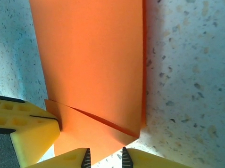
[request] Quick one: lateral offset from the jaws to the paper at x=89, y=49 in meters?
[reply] 0.010 meters to the left
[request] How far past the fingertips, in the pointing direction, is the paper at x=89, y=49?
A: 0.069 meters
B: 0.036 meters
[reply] B: 0.036 meters
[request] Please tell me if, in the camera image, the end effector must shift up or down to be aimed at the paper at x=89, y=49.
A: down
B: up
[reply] B: up
